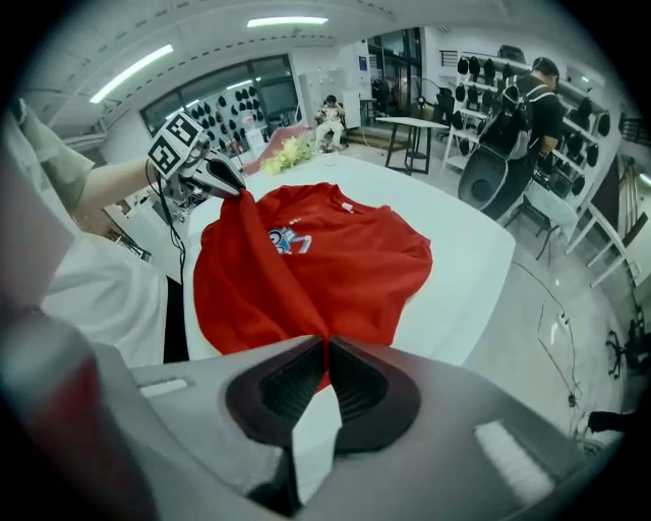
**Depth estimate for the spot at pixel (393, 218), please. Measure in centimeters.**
around 24.5 centimeters

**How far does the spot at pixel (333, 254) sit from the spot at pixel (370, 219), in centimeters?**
around 10.4 centimeters

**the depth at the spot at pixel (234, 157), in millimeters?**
around 3056 millimeters

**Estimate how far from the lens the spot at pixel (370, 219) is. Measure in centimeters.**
around 25.7 centimeters

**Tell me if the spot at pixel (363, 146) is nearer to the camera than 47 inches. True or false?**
false

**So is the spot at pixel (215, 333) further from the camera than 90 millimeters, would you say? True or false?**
true

